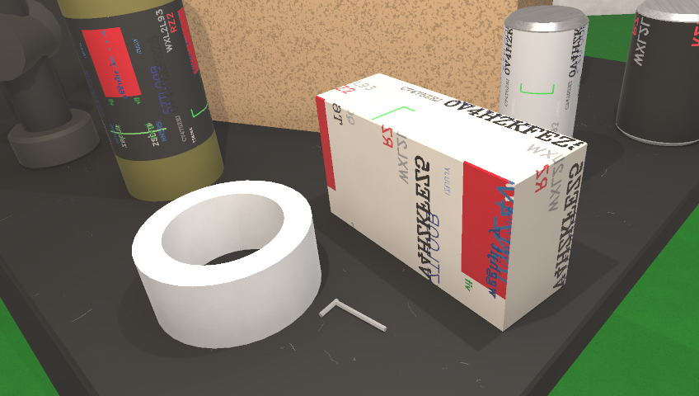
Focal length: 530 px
Q: Tell me the distance from the viewpoint to the spot at pixel [307, 50]. A rough figure will do.
A: Around 50 cm.
Q: Please tell me the depth of the hex key at [352, 312] as seen from the camera. A rough figure will do.
A: It's about 32 cm away.
Q: Which sits closer to the camera, the spot at pixel [326, 67] or the box at [454, 190], in this frame?
A: The box at [454, 190], by the look of it.
Q: What's the camera's distance to the spot at pixel [518, 165]? A rough figure will do.
A: Depth: 26 cm.
Q: Does the spot at pixel [420, 116] appear closer to the camera than the spot at pixel [336, 196] in this picture?
A: Yep.
Q: The spot at pixel [496, 200] closer than 34 cm to the lens?
A: Yep.
Q: Estimate the camera's range to the spot at pixel [562, 63]. A rough figure will do.
A: I'd say 34 cm.
Q: Find the distance between the box at [454, 190] and the hex key at [352, 312]. A rough figure will do.
A: approx 10 cm
